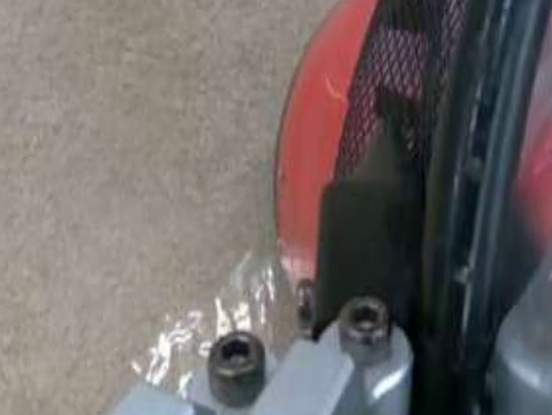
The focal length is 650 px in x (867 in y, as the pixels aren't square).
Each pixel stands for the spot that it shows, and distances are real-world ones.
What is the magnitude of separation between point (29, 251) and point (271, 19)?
16.8cm

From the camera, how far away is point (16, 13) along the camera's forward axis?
374 millimetres

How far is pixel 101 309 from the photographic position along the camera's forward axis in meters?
0.362

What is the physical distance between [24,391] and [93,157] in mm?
97

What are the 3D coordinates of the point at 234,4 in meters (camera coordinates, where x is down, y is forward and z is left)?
(-0.092, 0.394, 0.024)

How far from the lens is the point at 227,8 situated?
1.290 feet

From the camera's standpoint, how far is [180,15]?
0.388 meters

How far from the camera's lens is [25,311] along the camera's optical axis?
1.170ft

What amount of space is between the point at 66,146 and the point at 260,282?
0.396 ft

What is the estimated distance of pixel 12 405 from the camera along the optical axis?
351 millimetres

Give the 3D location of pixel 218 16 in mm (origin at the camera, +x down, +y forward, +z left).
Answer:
(-86, 391, 33)

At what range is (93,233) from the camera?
0.366 m

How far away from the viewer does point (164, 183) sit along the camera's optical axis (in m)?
0.375

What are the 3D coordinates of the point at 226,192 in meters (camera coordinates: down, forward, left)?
(-0.007, 0.379, 0.027)

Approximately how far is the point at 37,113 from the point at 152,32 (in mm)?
71

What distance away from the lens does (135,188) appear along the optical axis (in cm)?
37.2

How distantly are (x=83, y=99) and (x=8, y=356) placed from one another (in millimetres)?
109
